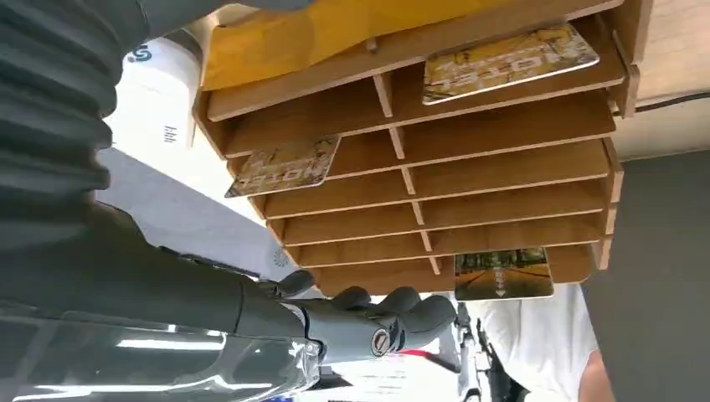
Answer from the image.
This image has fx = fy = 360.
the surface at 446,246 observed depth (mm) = 231
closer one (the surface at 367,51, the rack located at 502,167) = surface at 367,51
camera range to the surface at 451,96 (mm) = 120
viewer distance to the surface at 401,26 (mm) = 158
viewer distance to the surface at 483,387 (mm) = 1816
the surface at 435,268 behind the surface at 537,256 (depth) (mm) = 35
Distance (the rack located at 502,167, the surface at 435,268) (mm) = 85
